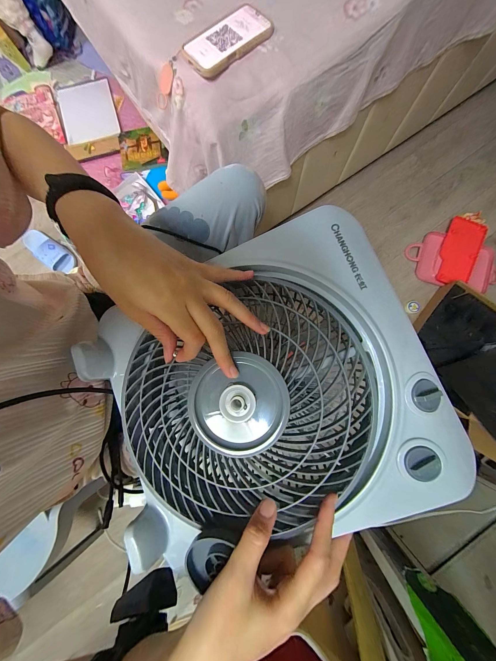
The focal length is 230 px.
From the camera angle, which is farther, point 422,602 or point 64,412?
point 422,602

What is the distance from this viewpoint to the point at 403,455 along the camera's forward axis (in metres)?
0.21

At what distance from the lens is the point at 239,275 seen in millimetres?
247

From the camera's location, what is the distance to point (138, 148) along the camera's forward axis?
3.016ft

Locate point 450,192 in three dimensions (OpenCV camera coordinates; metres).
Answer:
(0.797, -0.541, 0.914)

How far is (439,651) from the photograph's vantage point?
0.837 feet

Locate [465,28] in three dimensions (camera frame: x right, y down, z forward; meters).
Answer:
(0.506, -0.699, 0.546)

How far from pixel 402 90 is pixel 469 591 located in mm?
1189

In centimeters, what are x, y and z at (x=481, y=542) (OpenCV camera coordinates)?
(53.5, 48.4, 51.4)

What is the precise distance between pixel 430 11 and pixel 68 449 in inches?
38.29

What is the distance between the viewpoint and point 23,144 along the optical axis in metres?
0.25

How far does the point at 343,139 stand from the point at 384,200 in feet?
1.18

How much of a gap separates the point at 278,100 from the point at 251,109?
54 millimetres

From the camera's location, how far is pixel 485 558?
1.598ft

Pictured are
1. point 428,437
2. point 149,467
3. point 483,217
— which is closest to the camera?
point 428,437

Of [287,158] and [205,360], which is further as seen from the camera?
[287,158]

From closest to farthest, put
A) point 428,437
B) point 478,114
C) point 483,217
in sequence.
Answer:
point 428,437 < point 483,217 < point 478,114

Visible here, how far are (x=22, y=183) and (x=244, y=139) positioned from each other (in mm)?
414

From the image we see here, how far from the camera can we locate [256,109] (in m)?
0.46

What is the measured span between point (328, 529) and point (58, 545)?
73.4 centimetres

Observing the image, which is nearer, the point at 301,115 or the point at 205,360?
the point at 205,360

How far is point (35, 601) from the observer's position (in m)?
0.71

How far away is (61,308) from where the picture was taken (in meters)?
0.32
